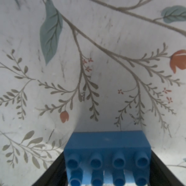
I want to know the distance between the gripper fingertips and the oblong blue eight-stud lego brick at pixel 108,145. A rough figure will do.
approximately 0.02 m
